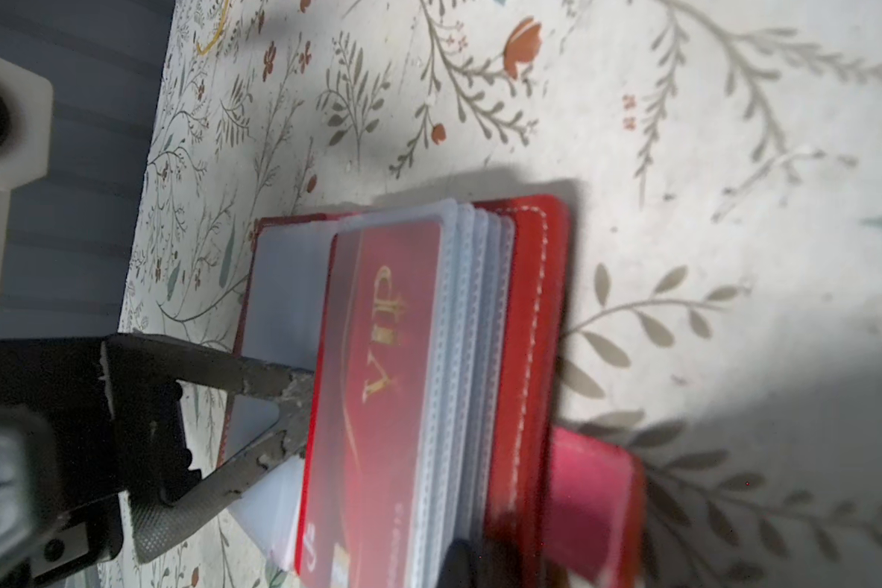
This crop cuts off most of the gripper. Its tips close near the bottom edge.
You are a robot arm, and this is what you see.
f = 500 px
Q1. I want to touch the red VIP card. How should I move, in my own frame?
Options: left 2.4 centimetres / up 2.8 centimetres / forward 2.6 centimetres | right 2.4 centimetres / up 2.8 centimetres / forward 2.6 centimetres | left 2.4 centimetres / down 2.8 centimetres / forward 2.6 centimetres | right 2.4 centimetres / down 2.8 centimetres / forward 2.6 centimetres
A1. left 2.4 centimetres / up 2.8 centimetres / forward 2.6 centimetres

